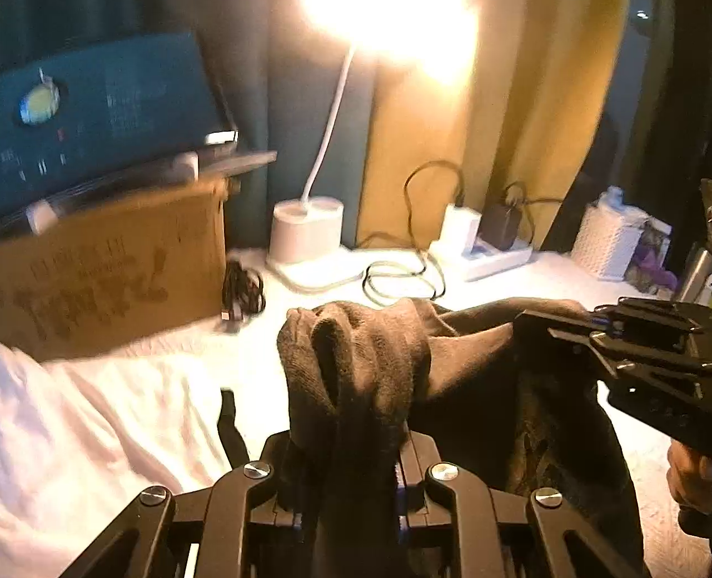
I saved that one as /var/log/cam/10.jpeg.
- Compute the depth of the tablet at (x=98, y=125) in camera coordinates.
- 7.8 inches
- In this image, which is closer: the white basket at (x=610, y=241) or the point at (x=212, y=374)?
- The point at (x=212, y=374)
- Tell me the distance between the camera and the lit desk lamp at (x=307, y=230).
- 14.8 inches
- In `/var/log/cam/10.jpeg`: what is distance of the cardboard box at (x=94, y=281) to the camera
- 8.3 inches
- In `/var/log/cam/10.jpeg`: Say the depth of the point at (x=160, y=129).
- 9.2 inches
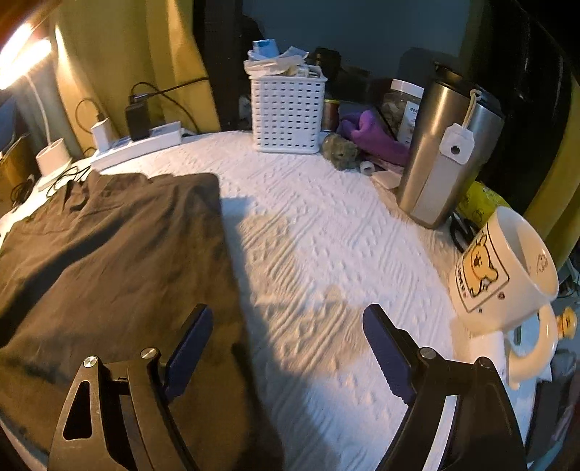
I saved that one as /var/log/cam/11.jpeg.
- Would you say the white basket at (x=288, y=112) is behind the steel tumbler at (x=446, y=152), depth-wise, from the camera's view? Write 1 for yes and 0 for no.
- 1
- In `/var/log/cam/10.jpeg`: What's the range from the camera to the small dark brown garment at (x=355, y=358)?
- 3.5 inches
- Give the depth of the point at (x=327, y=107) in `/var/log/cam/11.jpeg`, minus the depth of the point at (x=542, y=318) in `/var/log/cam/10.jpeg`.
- 7.4 inches
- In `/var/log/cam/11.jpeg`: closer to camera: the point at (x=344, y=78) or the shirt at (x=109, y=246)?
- The shirt at (x=109, y=246)
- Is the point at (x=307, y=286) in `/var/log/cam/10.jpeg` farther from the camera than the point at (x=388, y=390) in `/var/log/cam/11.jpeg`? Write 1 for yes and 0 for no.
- 1
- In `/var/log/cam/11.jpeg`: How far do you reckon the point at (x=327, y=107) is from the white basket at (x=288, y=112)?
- 4.7 inches
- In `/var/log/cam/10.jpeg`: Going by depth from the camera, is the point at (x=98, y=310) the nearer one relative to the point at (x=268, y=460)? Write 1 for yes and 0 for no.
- 0
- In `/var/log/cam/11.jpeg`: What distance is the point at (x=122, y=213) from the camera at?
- 7.0 inches
